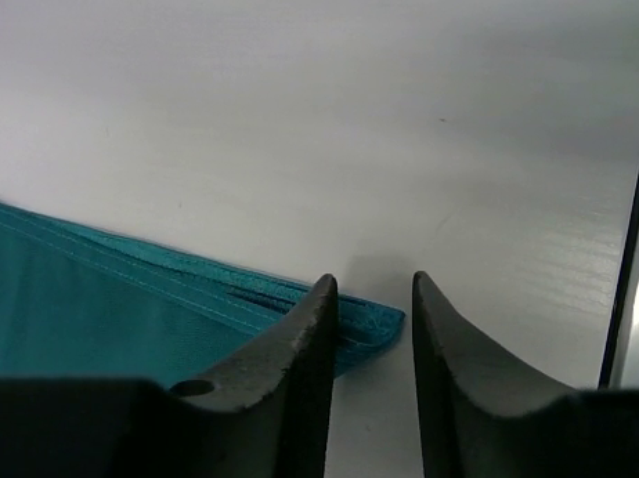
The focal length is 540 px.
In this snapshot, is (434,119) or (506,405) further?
(434,119)

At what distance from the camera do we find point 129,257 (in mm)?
199

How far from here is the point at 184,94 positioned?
0.674 ft

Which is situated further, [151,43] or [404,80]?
[151,43]

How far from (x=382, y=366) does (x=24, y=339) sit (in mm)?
142

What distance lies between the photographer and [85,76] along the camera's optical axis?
0.232 meters

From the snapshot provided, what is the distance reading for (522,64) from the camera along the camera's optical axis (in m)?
0.150

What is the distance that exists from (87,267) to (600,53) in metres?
0.186

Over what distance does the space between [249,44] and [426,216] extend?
9.5 centimetres

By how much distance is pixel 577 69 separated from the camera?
14.3cm

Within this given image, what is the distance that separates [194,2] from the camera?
21.4cm

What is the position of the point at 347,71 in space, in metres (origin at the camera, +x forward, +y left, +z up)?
(0.176, -0.009, 0.055)

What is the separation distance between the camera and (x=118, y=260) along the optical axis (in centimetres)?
20.0

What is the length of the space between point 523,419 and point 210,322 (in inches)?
5.77

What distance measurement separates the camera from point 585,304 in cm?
13.1

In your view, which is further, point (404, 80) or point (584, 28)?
point (404, 80)

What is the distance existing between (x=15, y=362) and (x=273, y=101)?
0.448ft

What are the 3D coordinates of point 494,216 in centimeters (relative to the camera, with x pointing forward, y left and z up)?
(14.6, -4.8, 0.6)

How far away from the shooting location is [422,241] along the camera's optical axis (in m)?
0.154

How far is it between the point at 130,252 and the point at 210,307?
0.042 metres

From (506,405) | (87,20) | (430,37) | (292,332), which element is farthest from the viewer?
(87,20)

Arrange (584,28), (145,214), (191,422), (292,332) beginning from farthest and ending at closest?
1. (145,214)
2. (584,28)
3. (292,332)
4. (191,422)

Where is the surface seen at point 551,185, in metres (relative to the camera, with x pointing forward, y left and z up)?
(0.140, -0.063, 0.014)
